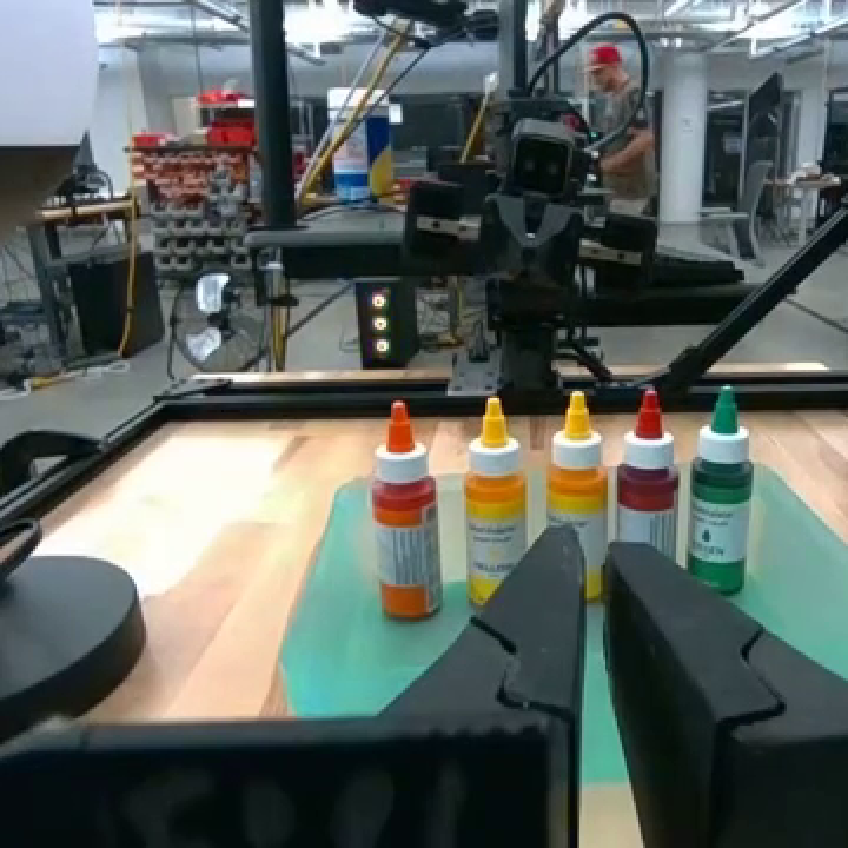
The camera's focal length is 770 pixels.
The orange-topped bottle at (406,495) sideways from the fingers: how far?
0.079 metres left
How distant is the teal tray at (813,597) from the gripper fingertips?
0.332 metres
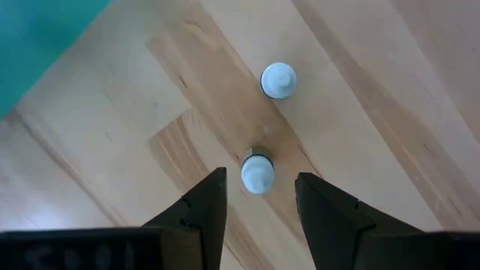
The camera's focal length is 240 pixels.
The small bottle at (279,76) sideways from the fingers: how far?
0.008 metres right
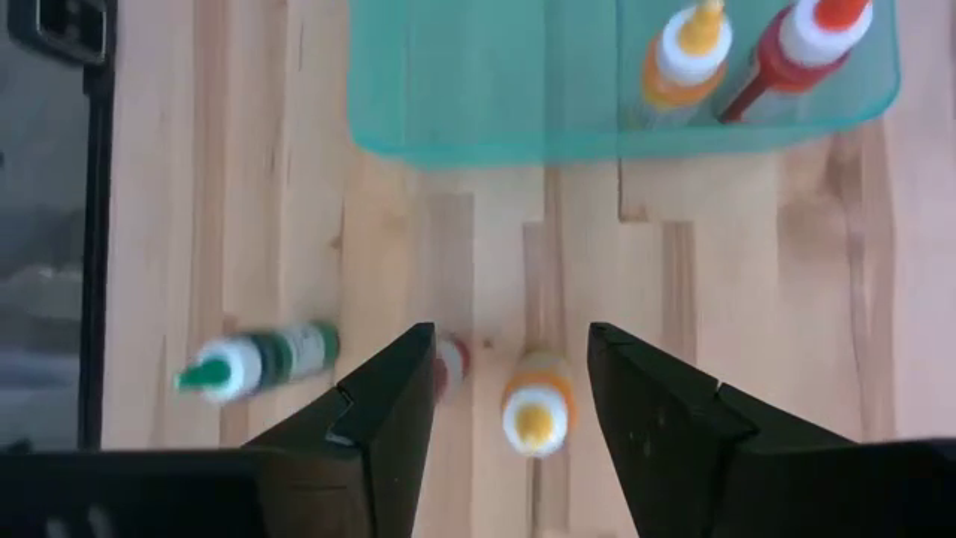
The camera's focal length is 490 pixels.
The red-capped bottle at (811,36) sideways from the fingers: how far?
0.118 metres right
